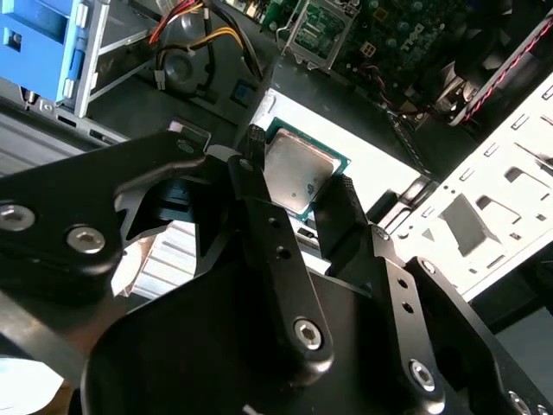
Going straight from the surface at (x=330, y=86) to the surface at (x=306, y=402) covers 31 cm.
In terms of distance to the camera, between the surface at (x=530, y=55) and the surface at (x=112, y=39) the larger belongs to the surface at (x=112, y=39).
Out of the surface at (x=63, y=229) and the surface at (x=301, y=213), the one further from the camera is the surface at (x=301, y=213).
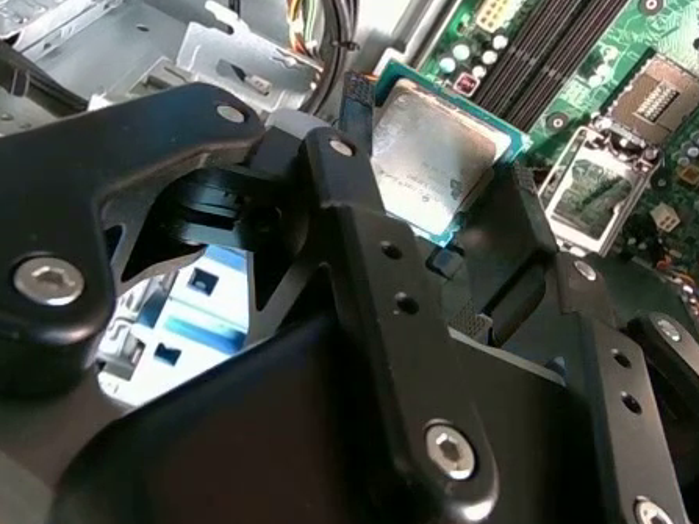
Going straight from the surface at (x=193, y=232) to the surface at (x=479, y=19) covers 23 cm.
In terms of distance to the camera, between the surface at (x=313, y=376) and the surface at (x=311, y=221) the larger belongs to the surface at (x=311, y=221).
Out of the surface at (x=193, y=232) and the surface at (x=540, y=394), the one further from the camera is the surface at (x=193, y=232).
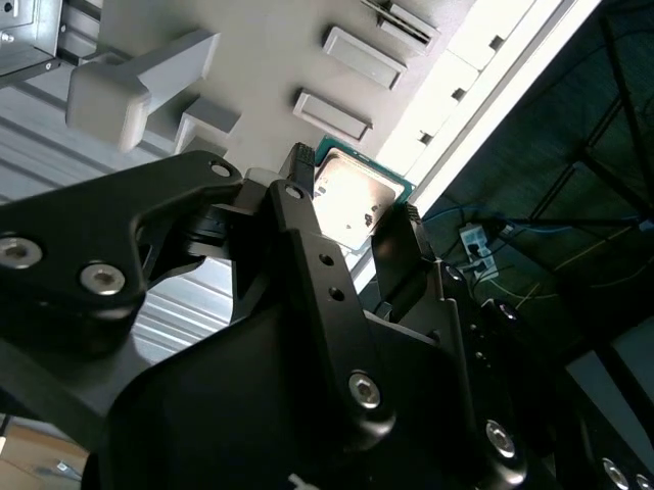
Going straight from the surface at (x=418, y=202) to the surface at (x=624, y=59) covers 105 cm.
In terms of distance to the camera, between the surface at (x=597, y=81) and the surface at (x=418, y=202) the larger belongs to the surface at (x=597, y=81).
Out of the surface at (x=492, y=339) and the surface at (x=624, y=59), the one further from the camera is the surface at (x=624, y=59).
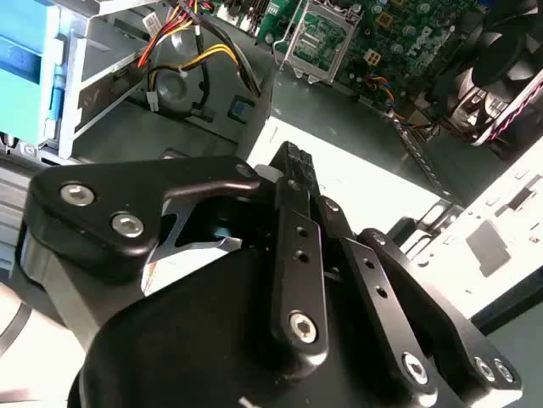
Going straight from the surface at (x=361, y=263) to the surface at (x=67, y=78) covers 18 cm.
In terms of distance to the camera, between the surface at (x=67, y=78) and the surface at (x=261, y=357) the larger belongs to the surface at (x=67, y=78).
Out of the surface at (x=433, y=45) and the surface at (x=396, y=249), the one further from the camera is the surface at (x=433, y=45).
